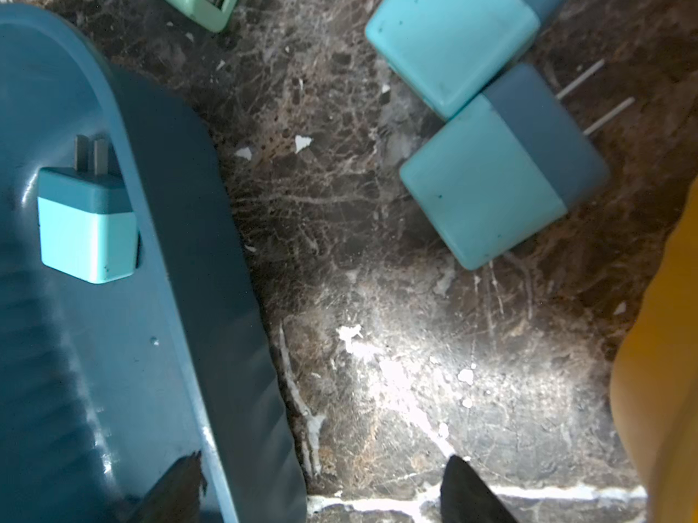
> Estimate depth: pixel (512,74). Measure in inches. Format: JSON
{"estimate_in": 4.3}
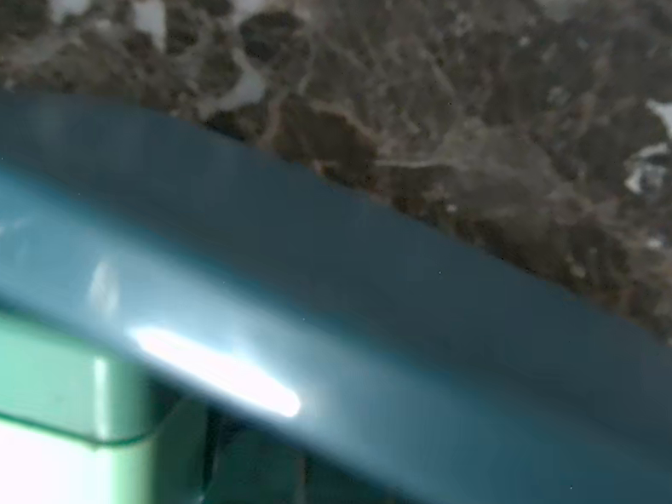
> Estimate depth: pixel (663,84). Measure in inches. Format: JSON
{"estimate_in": 3.0}
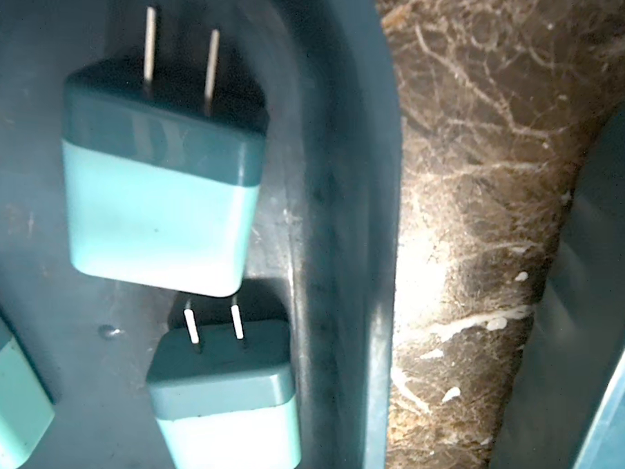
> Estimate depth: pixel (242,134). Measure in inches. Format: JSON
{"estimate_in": 4.6}
